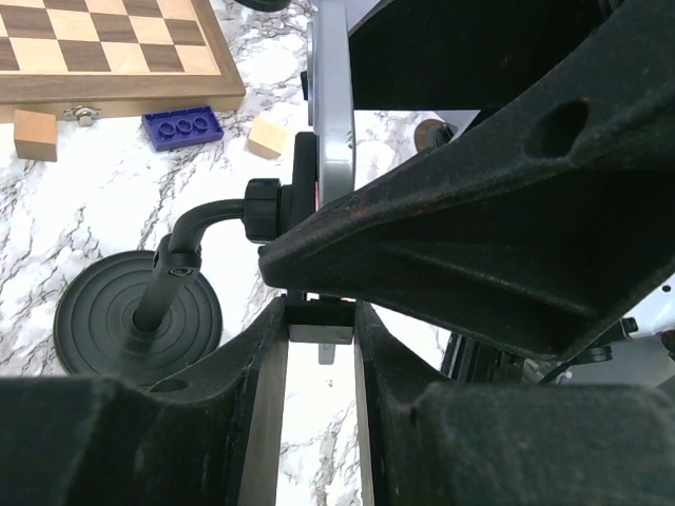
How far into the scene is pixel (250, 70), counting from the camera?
444 mm
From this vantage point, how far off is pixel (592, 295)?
82 mm
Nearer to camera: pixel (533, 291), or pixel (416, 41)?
pixel (533, 291)
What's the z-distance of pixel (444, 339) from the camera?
449 mm
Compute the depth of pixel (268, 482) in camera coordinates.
94 mm
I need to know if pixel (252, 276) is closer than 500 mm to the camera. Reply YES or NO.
YES
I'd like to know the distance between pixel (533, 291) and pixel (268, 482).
72 mm
